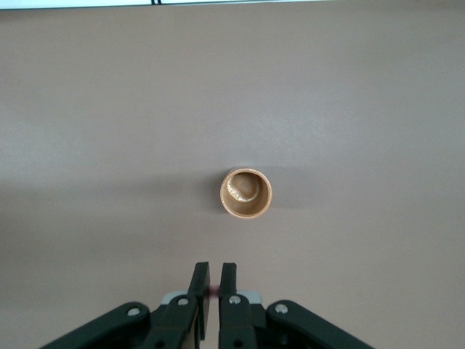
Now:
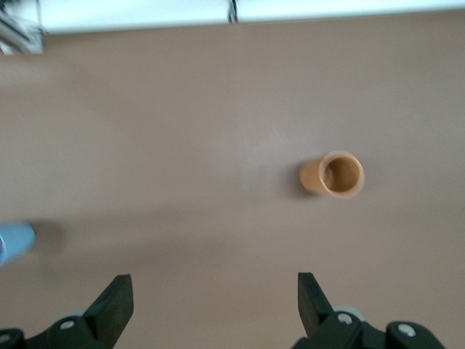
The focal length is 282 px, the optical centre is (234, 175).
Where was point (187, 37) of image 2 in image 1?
[104, 18]
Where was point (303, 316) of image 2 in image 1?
on the gripper
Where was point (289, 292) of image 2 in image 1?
hidden
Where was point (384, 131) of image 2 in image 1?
[324, 143]
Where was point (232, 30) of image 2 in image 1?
[155, 13]
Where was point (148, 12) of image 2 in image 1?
out of view
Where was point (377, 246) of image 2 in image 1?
[303, 271]
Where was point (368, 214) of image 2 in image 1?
[295, 235]
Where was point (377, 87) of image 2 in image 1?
[321, 91]
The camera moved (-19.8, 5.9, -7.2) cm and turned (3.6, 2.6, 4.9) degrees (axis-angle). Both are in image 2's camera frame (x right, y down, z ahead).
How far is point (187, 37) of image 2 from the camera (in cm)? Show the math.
Match in image 1: (104, 18)
Lens distortion: small
Corrected for the turn = (104, 18) rotated by (-3.6, -2.6, -4.9) degrees = (80, 49)
Shift in x = 80 - 187 = -107 px
Pixels from centre = 80 - 234 = -154 px
Depth = (focal length × move right - pixels from centre × move ahead) / shift = (282 × (-19.8) - (-154) × (-7.2)) / (-107) = (-5583.6 - 1108.8) / (-107) = -6692.4 / (-107) = 62.5 cm
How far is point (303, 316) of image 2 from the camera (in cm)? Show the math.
Match in image 1: it moves with the camera, so can't triangulate
Depth by eye ≈ 13.8 cm
